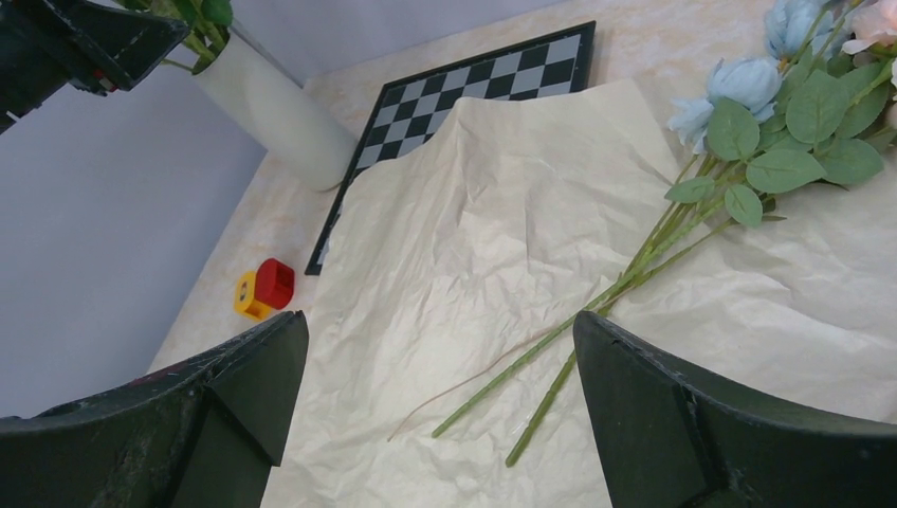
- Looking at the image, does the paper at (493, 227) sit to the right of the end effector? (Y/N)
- Y
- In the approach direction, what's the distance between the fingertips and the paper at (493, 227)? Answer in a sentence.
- To be level with the paper at (493, 227), the gripper must still advance 208 mm.
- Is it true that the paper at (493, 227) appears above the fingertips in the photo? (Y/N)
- Y.
